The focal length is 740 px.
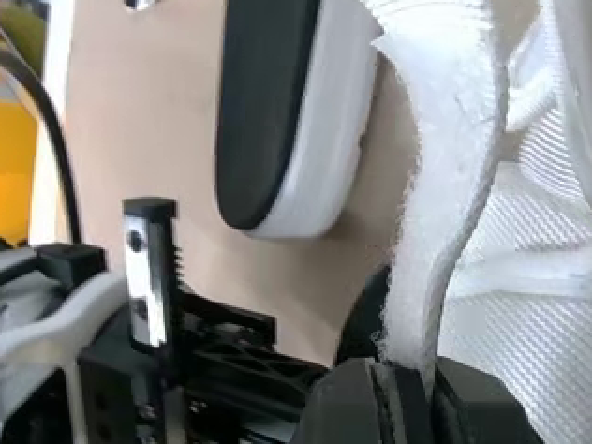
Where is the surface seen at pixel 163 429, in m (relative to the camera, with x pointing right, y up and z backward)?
(-0.038, -0.059, -0.204)

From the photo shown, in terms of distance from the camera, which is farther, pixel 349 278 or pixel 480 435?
pixel 349 278

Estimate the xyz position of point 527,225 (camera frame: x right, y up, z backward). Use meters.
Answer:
(0.045, -0.001, -0.142)

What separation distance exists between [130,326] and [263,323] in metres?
0.044

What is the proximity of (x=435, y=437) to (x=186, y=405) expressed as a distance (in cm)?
15.0

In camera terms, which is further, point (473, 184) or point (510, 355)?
point (510, 355)

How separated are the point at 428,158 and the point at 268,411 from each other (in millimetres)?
131

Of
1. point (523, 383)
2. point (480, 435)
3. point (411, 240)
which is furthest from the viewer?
point (523, 383)

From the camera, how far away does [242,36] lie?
0.883ft

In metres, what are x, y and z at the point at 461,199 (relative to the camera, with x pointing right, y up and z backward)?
(0.018, 0.002, -0.079)

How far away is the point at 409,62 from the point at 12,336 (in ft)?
0.518

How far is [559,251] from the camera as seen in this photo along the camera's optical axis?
126 mm

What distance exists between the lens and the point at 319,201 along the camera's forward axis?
0.811ft

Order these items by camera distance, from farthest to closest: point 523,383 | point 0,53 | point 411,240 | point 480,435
point 0,53, point 523,383, point 411,240, point 480,435

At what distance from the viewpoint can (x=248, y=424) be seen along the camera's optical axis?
0.204 metres

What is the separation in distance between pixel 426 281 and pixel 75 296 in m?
0.167

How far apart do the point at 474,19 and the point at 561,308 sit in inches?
2.45

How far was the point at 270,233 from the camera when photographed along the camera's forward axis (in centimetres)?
25.3

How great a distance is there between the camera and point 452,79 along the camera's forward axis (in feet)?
0.257

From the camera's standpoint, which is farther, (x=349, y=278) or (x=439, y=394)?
(x=349, y=278)

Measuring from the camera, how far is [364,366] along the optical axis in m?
0.084

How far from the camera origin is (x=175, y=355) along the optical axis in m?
0.211

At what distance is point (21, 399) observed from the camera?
6.89 inches
